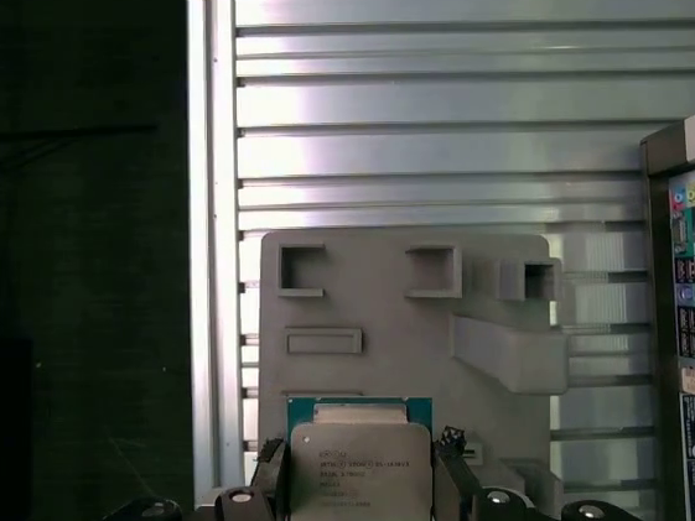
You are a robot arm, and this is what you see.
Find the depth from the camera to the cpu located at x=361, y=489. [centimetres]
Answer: 14.7 centimeters.
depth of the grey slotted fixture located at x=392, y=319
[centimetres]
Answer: 36.8 centimeters.
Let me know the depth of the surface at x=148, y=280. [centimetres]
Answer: 116.7 centimeters.
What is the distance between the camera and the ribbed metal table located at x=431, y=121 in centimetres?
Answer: 38.3 centimeters.
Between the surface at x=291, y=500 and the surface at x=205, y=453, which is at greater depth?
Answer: The surface at x=205, y=453.
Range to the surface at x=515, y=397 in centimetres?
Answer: 37.2 centimeters.
